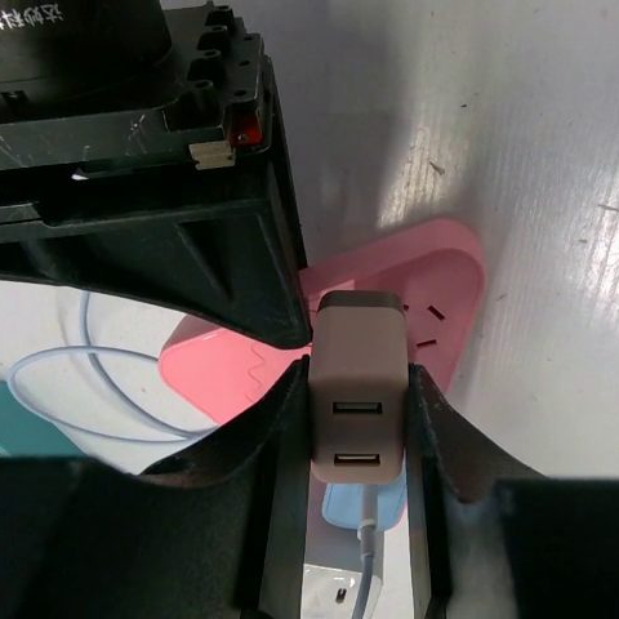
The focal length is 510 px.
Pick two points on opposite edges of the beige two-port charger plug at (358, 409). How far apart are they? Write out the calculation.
Physical span ≈ 5.6 cm
Opposite edges: (358, 290), (358, 484)
Apparent span = 484 - 290 = 194 px
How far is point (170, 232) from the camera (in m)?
0.14
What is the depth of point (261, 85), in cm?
13.6
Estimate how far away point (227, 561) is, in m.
0.06
